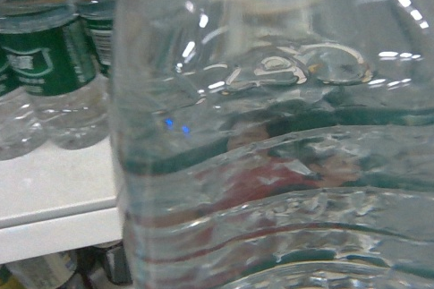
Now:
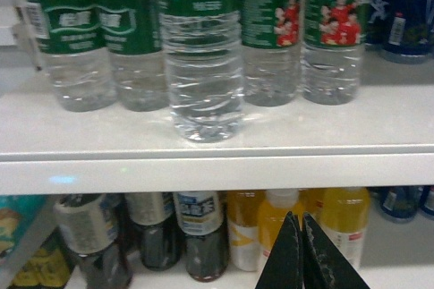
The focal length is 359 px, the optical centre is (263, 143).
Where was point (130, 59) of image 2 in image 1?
[54, 100]
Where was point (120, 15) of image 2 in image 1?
[32, 56]
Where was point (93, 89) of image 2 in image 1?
[17, 134]
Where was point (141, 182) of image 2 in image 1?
[93, 234]
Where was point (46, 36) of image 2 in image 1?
out of view
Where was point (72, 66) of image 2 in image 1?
out of view
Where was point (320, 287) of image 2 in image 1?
on the gripper
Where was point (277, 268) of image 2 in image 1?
on the gripper
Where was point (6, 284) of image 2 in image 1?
out of view
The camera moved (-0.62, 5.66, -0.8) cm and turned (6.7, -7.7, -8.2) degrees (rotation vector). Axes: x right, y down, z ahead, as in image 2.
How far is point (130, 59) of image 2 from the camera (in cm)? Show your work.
Same point in image 1: (54, 100)
Lens distortion: small
Without the rotation = (54, 100) rotated by (-6.7, 7.7, 8.2) degrees = (121, 120)
Shift in y = 120 - 59 = 61 px
Pixels from centre = 120 - 143 = -23 px
Depth = (focal length · move down - pixels from centre · move ahead) / shift = (359 · 5.66 - (-23) · (-0.8)) / 61 = (2031.94 - 18.4) / 61 = 2013.54 / 61 = 33.0 cm
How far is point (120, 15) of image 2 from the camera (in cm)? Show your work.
Same point in image 1: (32, 56)
Lens distortion: small
Without the rotation = (32, 56) rotated by (-6.7, 7.7, 8.2) degrees = (110, 78)
Shift in y = 78 - 15 = 63 px
Pixels from centre = 78 - 143 = -65 px
Depth = (focal length · move down - pixels from centre · move ahead) / shift = (359 · 5.66 - (-65) · (-0.8)) / 63 = (2031.94 - 52) / 63 = 1979.94 / 63 = 31.4 cm
